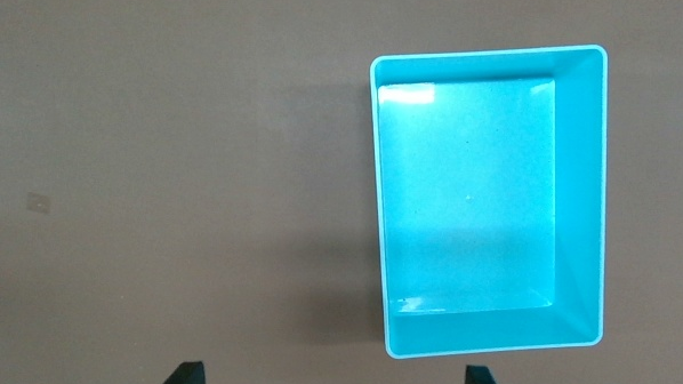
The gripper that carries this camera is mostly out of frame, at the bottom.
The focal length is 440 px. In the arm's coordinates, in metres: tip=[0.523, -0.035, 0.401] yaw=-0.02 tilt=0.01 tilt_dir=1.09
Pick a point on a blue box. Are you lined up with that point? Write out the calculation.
Blue box: pixel (580, 191)
Where the gripper would land: (354, 229)
Offset right in the picture ≈ 0.266 m
Offset up in the picture ≈ 0.048 m
Picture right, in the arm's axes = (cos(yaw), sin(yaw)) = (cos(-0.02), sin(-0.02)) = (1.000, -0.020)
Picture up, in the arm's axes = (-sin(yaw), cos(yaw)) = (0.020, 1.000)
Move = offset right × picture right + offset up × picture up = 0.266 × (1.000, -0.020) + 0.048 × (0.020, 1.000) = (0.267, 0.043) m
New position = tip + move = (0.523, -0.035) + (0.267, 0.043) = (0.790, 0.008) m
Distance to move = √(0.267² + 0.043²) = 0.270 m
Lined up (within 0.02 m)? 0.270 ≥ 0.02, so no
